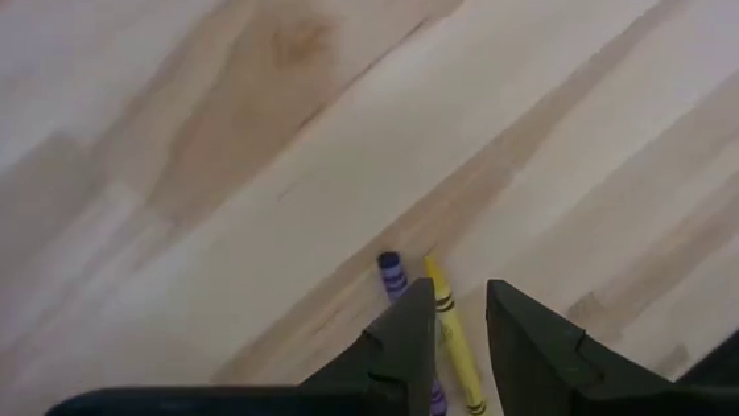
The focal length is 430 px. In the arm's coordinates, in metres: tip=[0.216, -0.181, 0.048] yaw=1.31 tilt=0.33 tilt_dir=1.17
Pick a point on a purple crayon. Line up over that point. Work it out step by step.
Purple crayon: at (395, 275)
Going straight down, the gripper lands at: (404, 222)
Error right in the image ≈ -0.006 m
Error up in the image ≈ -0.017 m
Image right, in the arm's axes = (cos(yaw), sin(yaw)) = (cos(1.31), sin(1.31)) = (0.258, 0.966)
Image up, in the arm's axes = (-sin(yaw), cos(yaw)) = (-0.966, 0.258)
Move = error right · image right + error up · image up = -0.006 · (0.258, 0.966) + (-0.017) · (-0.966, 0.258) = (0.015, -0.010) m
Target = tip + move = (0.216, -0.181) + (0.015, -0.010) = (0.231, -0.191) m
Length of the move = √(0.015² + (-0.010)²) = 0.018 m
Lined up already (within 0.02 m)? 0.018 < 0.02, so yes
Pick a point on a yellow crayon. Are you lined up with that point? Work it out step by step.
Yellow crayon: at (453, 338)
Going straight down, the gripper lands at: (404, 222)
Error right in the image ≈ 0.018 m
Error up in the image ≈ -0.052 m
Image right, in the arm's axes = (cos(yaw), sin(yaw)) = (cos(1.31), sin(1.31)) = (0.258, 0.966)
Image up, in the arm's axes = (-sin(yaw), cos(yaw)) = (-0.966, 0.258)
Move = error right · image right + error up · image up = 0.018 · (0.258, 0.966) + (-0.052) · (-0.966, 0.258) = (0.055, 0.004) m
Target = tip + move = (0.216, -0.181) + (0.055, 0.004) = (0.271, -0.177) m
Length of the move = √(0.055² + 0.004²) = 0.055 m
Lined up (within 0.02 m)? 0.055 ≥ 0.02, so no
